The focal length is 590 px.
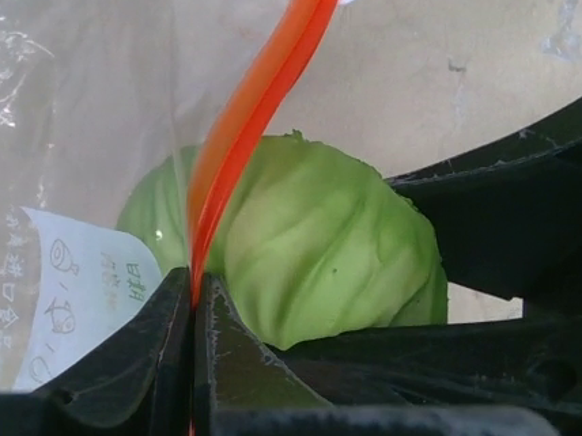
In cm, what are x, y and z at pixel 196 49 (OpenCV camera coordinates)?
(-5.3, -9.5, 32.2)

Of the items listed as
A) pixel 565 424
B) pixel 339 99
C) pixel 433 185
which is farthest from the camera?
pixel 339 99

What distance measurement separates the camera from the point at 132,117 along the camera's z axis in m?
0.320

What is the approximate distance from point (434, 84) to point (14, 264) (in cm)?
27.4

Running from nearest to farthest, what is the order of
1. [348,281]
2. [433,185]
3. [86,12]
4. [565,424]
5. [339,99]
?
1. [565,424]
2. [348,281]
3. [433,185]
4. [86,12]
5. [339,99]

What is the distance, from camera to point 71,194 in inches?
12.58

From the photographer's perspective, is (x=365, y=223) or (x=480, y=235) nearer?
(x=365, y=223)

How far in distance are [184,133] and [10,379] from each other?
0.177 m

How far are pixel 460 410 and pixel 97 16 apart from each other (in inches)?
12.34

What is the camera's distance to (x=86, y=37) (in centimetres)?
30.2

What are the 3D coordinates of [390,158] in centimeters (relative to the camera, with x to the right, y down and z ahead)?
(6.2, -3.8, 37.6)

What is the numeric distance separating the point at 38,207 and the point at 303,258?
22.5 cm

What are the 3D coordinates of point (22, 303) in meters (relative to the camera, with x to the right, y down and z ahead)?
(-0.154, 0.049, 0.325)

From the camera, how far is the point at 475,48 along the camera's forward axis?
0.376 m

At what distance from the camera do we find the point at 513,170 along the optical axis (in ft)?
0.535

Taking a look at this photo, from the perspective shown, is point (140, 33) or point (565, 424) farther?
point (140, 33)

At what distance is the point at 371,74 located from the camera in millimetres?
359

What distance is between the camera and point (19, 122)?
302 millimetres

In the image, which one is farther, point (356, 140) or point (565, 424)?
point (356, 140)

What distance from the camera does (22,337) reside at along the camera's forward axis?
0.330m

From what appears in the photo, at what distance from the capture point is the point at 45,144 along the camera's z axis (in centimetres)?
30.9

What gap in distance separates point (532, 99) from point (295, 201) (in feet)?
1.003

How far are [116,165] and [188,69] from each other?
0.068 m
